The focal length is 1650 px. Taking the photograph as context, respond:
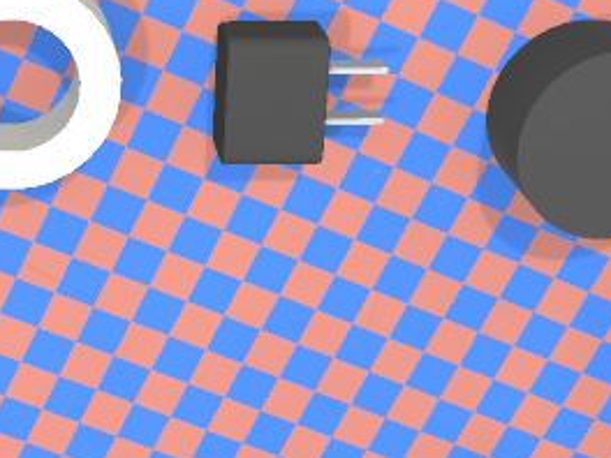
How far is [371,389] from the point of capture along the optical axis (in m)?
0.443

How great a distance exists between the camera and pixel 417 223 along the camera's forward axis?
0.426 m

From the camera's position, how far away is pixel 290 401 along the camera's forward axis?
44.0cm

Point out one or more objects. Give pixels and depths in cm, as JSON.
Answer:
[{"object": "charger", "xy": [278, 91], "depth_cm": 38.4}, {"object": "cap", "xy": [600, 128], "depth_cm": 39.5}]

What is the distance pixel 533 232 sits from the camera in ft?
1.420
